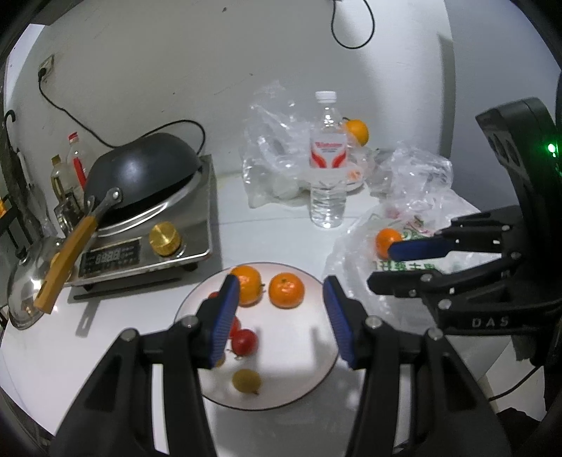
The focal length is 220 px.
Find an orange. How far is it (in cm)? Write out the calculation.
Pixel: (285, 286)
Edge pixels: (268, 290), (304, 290)
Apparent size = 304 - 268 = 36 px
True size ≈ 4.0 cm
Distance from the camera = focal length · true size / apparent size = 220 · 4.0 / 36 = 24.4 cm
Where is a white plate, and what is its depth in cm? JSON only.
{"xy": [295, 356], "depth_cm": 18.7}
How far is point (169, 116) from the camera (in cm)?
50.3
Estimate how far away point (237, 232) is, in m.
0.386
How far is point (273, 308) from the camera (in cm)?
23.9
